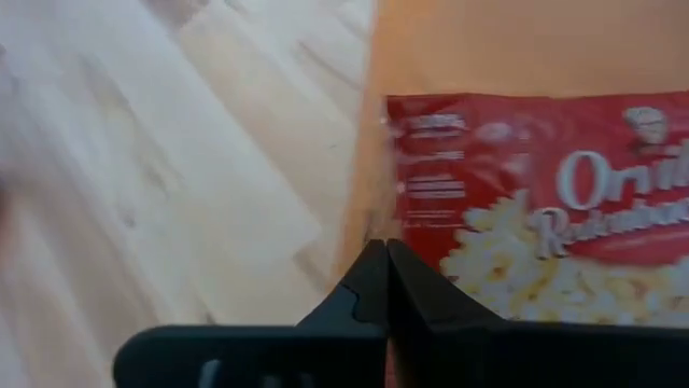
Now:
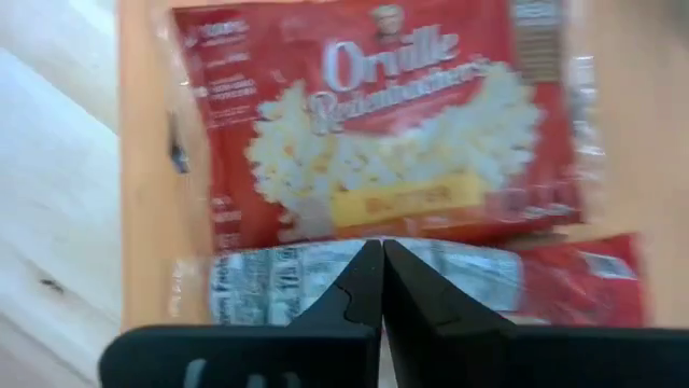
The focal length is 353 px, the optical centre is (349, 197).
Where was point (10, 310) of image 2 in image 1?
hidden
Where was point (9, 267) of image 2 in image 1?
[181, 300]
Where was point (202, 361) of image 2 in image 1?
on the gripper
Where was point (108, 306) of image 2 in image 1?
hidden
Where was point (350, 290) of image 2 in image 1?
on the gripper
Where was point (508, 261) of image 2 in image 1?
out of view
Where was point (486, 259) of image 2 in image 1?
out of view
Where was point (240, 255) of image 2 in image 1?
hidden
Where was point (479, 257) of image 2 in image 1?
out of view
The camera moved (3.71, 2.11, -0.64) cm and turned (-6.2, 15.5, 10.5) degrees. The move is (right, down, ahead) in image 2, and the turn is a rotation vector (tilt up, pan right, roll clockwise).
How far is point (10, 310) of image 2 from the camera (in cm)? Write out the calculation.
In image 1: hidden, so can't triangulate
Estimated depth: about 16.2 cm
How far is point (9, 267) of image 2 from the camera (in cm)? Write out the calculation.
In image 1: (181, 300)
Lens distortion: small
Corrected for the turn = (181, 300) rotated by (6.2, -15.5, -10.5) degrees = (75, 317)
Disparity in x = 75 - 9 = 66 px
Pixels from centre = 75 - 349 = -274 px
Depth = (focal length * move right - pixels from centre * move ahead) / disparity = (353 * 3.71 - (-274) * (-0.64)) / 66 = (1309.63 - 175.36) / 66 = 1134.27 / 66 = 17.2 cm
